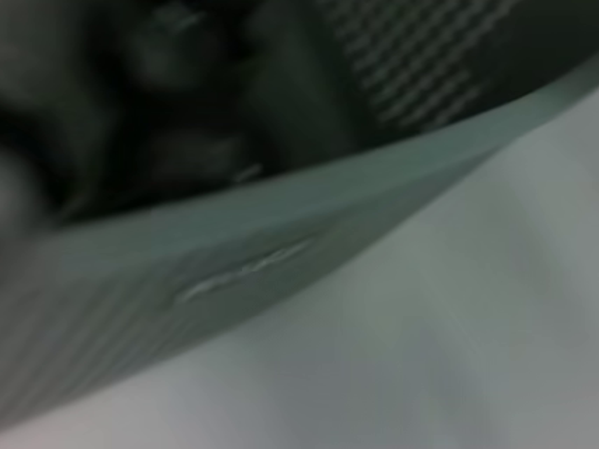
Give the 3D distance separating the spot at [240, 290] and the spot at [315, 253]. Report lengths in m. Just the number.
0.03
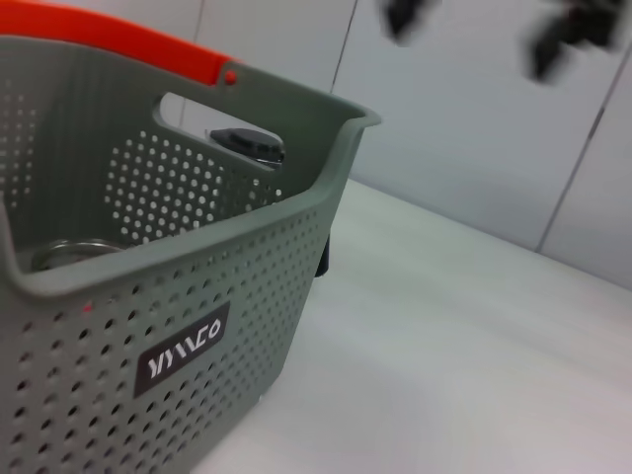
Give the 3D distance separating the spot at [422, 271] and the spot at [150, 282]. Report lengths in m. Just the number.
0.50
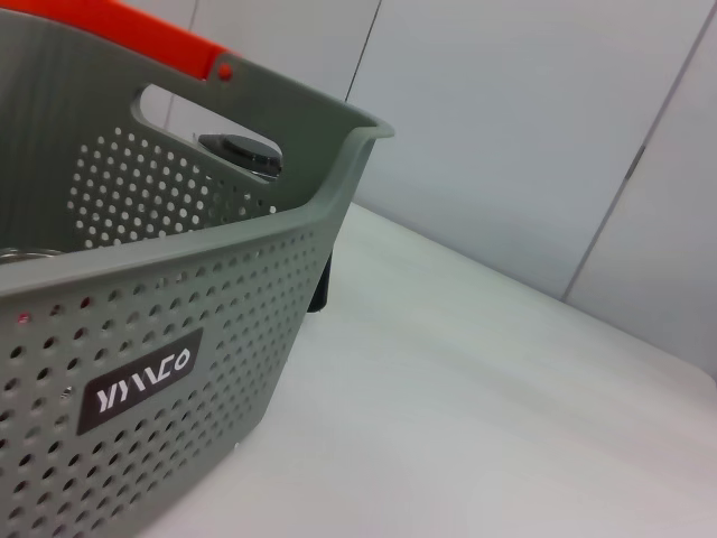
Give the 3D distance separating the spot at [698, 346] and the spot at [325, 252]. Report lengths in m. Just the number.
0.63
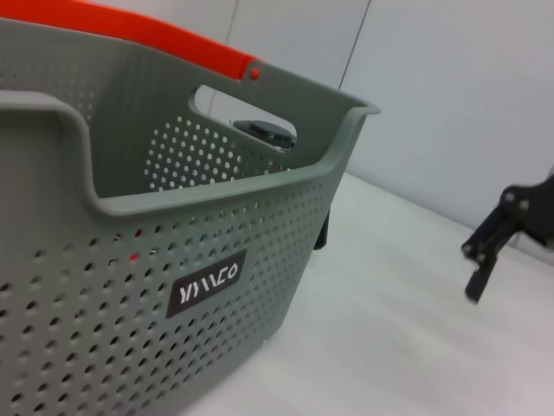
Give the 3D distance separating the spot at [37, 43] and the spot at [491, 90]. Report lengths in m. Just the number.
0.67
